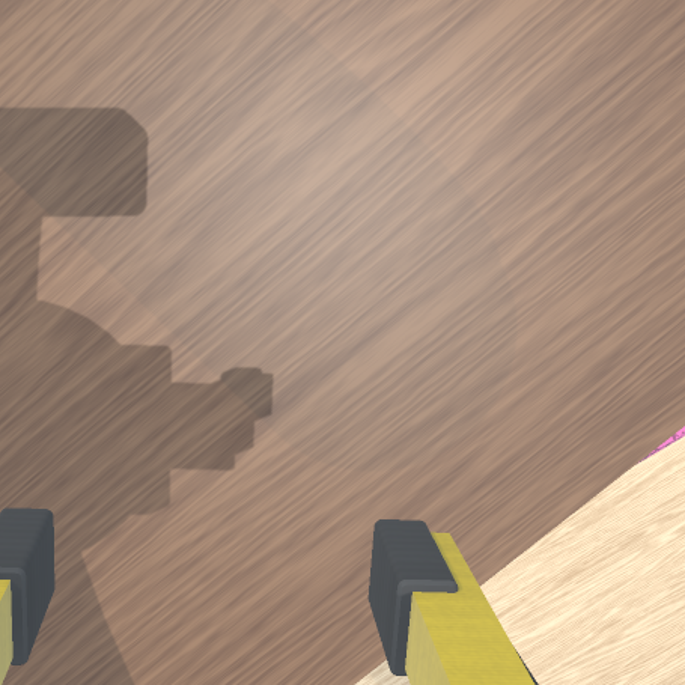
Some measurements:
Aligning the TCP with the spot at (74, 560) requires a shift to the left.
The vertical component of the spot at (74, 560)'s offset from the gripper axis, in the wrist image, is 0.060 m down.
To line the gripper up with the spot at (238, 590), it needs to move 0.006 m right.
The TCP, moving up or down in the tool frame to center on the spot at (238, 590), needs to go 0.071 m down.
